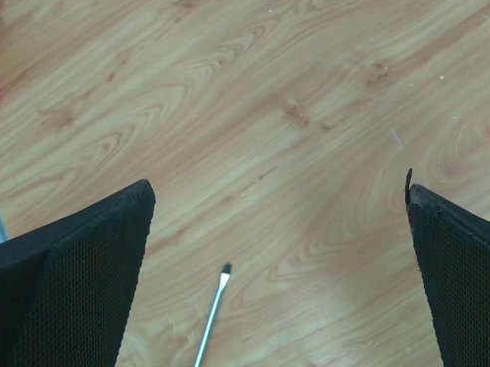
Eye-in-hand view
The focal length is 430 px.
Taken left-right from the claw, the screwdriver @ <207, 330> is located 6 cm left.
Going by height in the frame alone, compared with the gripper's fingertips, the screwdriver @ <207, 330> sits lower.
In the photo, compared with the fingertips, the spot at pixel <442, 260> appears lower.
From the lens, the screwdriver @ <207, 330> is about 38 cm away.
